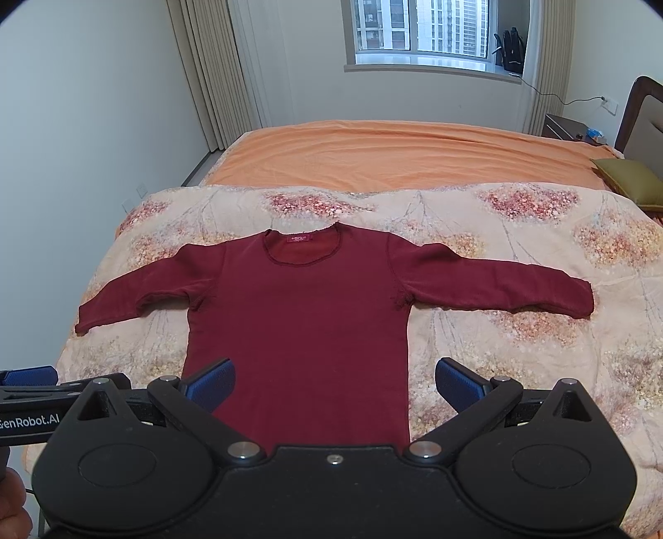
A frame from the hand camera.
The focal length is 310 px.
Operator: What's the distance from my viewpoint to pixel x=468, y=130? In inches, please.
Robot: 47.4
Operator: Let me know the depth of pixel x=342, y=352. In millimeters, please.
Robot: 491
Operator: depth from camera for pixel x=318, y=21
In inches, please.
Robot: 68.0
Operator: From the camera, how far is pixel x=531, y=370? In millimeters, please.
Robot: 425
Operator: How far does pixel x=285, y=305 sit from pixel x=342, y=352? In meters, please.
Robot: 0.139
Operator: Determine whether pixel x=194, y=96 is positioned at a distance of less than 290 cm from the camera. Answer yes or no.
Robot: Yes.
